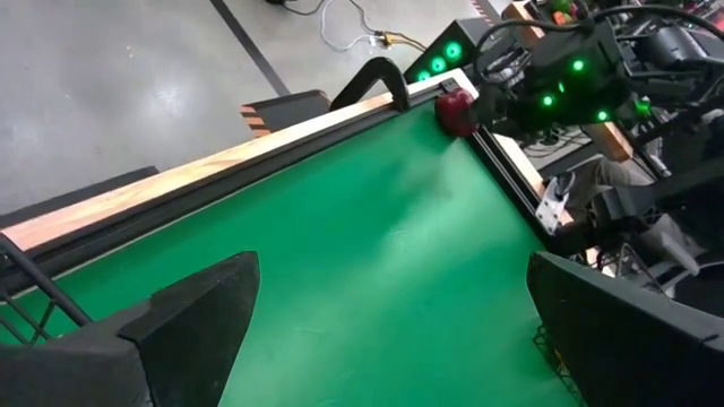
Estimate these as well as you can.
point (358, 365) distance to camera ... 35.8 centimeters
distance point (69, 303) to point (103, 28) ... 153.4 centimeters
further back: point (174, 353) or point (69, 303) ... point (69, 303)
point (103, 28) distance from lens ... 132.9 centimeters
point (415, 124) observed depth ... 60.7 centimeters
point (55, 102) vs point (170, 36) closest ... point (55, 102)
